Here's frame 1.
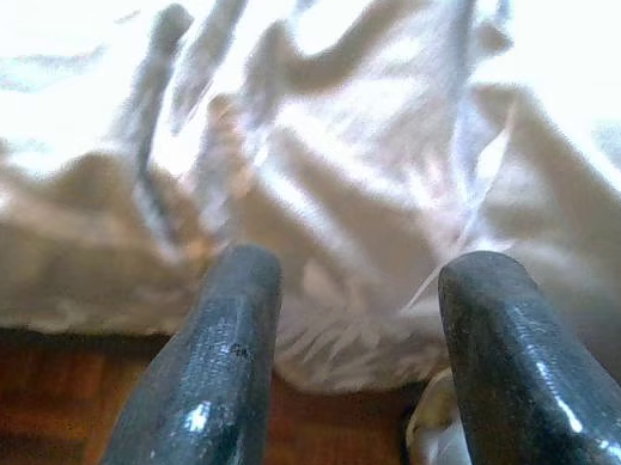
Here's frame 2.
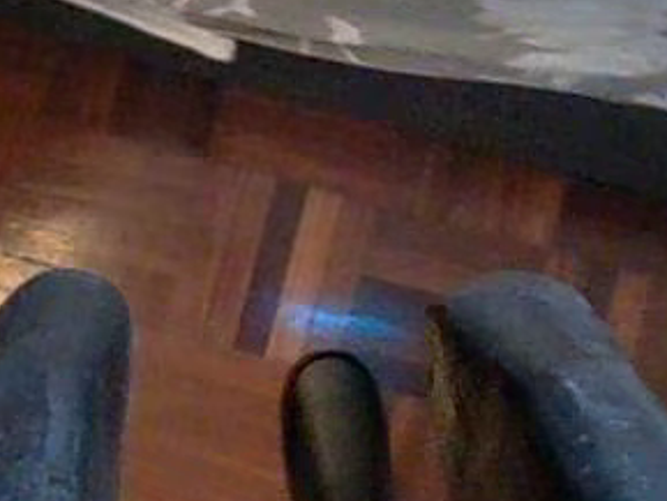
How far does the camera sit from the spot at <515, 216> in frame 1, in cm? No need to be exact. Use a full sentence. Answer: The depth of the spot at <515, 216> in frame 1 is 18 centimeters.
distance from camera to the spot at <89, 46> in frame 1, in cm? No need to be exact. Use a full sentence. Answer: The estimated depth of the spot at <89, 46> in frame 1 from the camera is 21 centimeters.
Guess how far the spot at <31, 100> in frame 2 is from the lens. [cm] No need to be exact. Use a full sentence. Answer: The distance between the lens and the spot at <31, 100> in frame 2 is 65 centimeters.
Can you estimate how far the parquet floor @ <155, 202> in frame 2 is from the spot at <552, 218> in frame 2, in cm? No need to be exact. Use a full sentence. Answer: The segment joining the spot at <552, 218> in frame 2 and the parquet floor @ <155, 202> in frame 2 has a length of 28 centimeters.
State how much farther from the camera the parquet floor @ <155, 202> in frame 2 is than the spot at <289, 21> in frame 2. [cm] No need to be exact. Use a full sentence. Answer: The parquet floor @ <155, 202> in frame 2 is more remote from the camera than the spot at <289, 21> in frame 2 by 26 centimeters.
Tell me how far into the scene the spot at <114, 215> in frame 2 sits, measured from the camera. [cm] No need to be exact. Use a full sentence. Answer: Measured from the camera, the spot at <114, 215> in frame 2 is 66 centimeters away.
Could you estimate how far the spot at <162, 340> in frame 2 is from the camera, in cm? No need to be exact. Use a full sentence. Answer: The image puts the spot at <162, 340> in frame 2 at a depth of 66 centimeters.
